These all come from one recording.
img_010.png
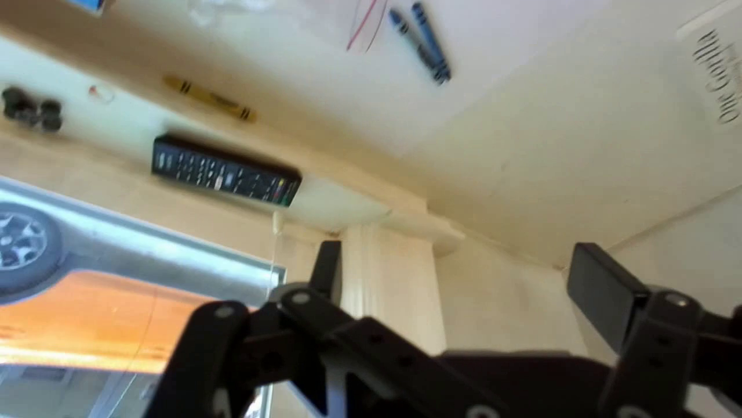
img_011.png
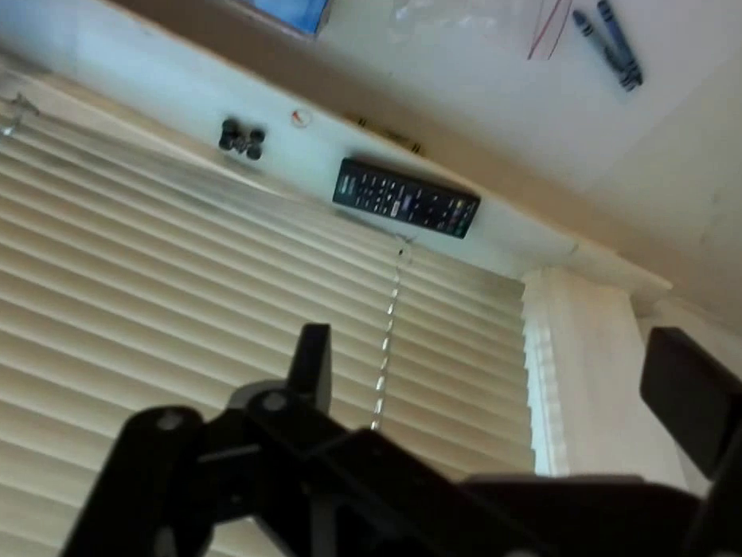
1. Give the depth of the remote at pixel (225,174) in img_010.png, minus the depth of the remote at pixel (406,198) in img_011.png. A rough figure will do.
-0.14 m
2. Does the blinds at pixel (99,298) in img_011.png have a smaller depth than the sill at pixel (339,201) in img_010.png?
Yes
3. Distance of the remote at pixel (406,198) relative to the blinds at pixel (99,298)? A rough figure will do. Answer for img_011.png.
0.27 m
